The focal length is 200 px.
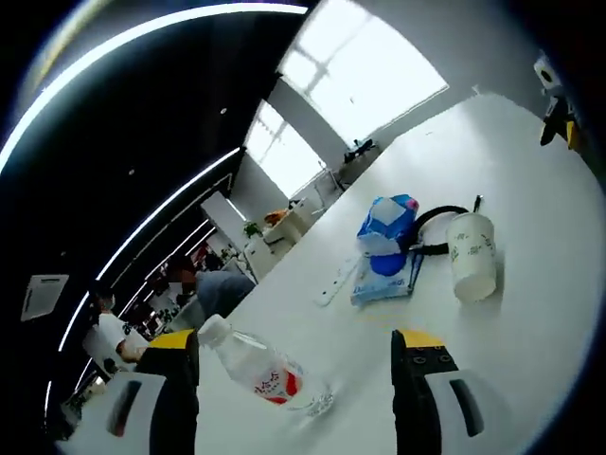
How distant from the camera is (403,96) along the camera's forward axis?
1.578 metres

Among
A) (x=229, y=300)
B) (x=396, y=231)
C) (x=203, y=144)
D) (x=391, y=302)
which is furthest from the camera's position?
(x=203, y=144)

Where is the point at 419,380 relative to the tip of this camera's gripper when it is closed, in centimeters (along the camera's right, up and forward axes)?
(5.0, -0.4, -7.0)

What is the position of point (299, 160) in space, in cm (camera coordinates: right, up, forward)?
(-0.1, 156.1, 370.7)

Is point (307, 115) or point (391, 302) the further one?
point (307, 115)

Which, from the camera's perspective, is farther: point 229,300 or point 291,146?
point 291,146

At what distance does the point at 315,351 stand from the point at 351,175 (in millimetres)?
2614

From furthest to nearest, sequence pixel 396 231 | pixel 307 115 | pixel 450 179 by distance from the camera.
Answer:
pixel 307 115
pixel 450 179
pixel 396 231

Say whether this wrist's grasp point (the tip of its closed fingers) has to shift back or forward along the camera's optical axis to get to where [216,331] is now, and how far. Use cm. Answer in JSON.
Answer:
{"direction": "forward", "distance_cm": 3.8}

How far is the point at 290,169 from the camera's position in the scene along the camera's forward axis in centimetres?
406.2

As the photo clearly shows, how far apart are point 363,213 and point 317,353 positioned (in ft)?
1.676

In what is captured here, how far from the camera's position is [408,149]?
95.0 centimetres

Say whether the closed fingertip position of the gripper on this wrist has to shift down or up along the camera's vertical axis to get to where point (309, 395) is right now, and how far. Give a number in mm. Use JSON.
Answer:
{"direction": "down", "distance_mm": 119}

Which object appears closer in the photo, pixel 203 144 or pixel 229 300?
pixel 229 300

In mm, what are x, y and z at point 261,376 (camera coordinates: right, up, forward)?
(-36, -128, 155)

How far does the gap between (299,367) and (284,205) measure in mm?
5088

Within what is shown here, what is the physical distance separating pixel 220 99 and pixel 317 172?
7.193 feet

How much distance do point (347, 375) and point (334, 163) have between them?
3.250 meters

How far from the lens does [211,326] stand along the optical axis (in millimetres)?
162

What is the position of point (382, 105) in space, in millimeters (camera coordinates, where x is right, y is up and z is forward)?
(990, 1622, 1863)

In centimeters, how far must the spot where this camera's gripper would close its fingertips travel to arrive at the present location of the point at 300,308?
35.8

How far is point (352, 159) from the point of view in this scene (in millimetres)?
2340

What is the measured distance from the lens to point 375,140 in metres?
2.256

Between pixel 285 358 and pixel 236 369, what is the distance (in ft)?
0.174

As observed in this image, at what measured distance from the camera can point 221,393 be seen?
1.165 ft

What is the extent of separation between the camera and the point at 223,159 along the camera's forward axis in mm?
4021

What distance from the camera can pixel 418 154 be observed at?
74.0 cm
